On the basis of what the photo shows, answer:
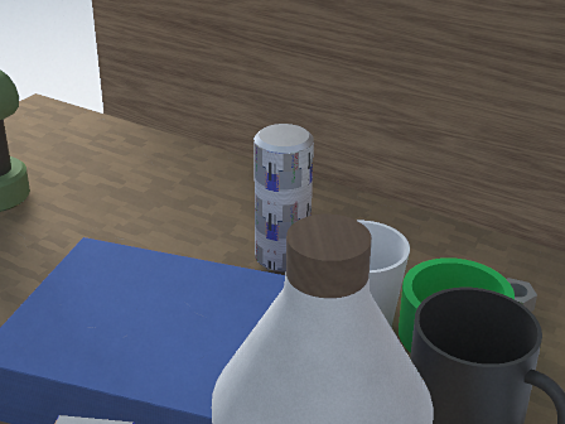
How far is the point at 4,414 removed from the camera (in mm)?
642

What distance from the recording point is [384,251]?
70.7 cm

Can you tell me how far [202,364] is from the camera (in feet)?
2.039

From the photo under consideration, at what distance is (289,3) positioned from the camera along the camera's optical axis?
1.049 metres

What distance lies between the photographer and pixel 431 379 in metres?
0.591

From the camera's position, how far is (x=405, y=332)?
719 mm

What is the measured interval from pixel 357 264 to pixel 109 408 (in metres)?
0.361

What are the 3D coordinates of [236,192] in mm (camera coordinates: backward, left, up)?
(-941, 50, 21)

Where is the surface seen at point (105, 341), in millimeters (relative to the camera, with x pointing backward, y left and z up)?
(-642, 132, -97)

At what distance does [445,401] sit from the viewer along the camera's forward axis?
1.936 ft

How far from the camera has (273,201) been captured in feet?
2.528

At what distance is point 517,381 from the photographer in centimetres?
57.8

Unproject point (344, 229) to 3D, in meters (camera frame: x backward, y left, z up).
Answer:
(-0.308, -0.022, -0.006)
